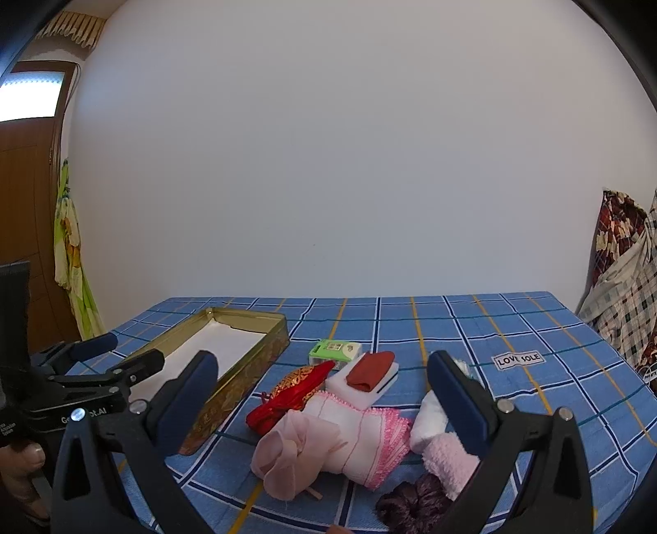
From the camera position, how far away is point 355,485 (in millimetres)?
179

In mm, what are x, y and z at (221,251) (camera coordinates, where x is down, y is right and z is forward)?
(-84, -280, 656)

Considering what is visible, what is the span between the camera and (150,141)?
58.3cm

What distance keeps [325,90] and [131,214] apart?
75.4cm

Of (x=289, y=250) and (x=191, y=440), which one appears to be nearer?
(x=191, y=440)

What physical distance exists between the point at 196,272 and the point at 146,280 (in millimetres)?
279

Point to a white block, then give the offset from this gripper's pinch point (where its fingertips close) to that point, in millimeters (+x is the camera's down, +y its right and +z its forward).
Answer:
[350,395], offset (95, 30, 143)

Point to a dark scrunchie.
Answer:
(413, 503)

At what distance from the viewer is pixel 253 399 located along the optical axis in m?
0.316

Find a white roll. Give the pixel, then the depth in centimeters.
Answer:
(429, 417), 21.6 centimeters

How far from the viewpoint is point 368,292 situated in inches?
24.20

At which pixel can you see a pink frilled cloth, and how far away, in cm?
(349, 431), 21.7 cm

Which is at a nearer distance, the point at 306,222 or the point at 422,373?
the point at 422,373

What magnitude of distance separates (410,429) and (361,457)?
80 mm

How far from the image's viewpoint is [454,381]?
79mm

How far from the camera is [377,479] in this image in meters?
0.171

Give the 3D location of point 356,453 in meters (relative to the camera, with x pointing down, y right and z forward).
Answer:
(0.156, 0.030, 0.190)

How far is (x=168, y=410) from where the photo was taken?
60 mm

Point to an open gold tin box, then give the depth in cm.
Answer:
(263, 353), 36.8 cm

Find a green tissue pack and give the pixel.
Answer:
(337, 351)

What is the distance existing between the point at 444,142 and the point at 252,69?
508mm

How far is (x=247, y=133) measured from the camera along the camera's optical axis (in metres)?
0.530

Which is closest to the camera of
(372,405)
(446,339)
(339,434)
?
(339,434)
